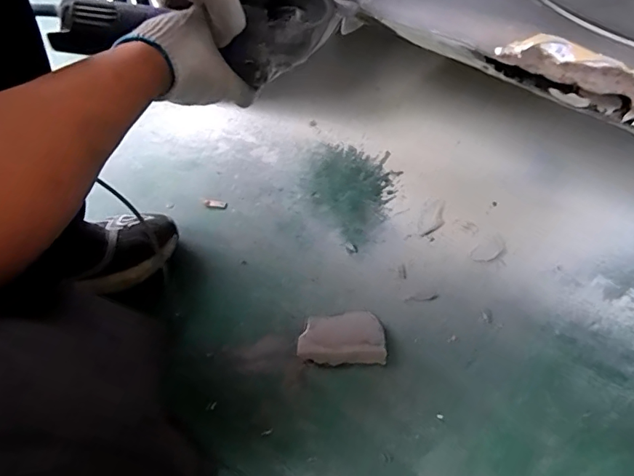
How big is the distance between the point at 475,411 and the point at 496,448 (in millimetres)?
40

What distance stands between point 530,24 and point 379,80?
487mm

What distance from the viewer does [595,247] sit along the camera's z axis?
60.9 cm

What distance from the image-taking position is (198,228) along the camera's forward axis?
673 millimetres

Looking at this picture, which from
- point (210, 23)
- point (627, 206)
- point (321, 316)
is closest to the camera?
point (210, 23)

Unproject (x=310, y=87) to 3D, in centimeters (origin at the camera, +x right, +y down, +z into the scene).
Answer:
(-1.2, -28.0, 86.2)

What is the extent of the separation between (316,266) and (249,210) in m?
0.149

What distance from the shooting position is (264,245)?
2.130 ft

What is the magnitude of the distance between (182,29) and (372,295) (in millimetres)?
368

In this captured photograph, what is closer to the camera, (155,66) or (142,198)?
(155,66)

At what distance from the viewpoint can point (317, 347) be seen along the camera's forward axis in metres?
0.543

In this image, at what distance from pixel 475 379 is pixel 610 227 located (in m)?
0.303

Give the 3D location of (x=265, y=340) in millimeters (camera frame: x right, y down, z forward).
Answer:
(-61, 122, 554)

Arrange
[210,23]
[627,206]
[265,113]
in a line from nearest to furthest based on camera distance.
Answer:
[210,23]
[627,206]
[265,113]

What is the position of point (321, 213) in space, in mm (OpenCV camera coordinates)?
(7, -36, 681)

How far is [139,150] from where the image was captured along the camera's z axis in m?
0.781

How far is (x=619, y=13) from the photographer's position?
33.7 cm

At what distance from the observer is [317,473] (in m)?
0.472

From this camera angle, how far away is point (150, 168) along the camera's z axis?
754 millimetres

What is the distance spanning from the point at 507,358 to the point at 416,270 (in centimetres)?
15.2

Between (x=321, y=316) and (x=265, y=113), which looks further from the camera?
(x=265, y=113)

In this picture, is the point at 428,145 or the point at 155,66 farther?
the point at 428,145

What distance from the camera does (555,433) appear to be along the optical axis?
0.476 metres
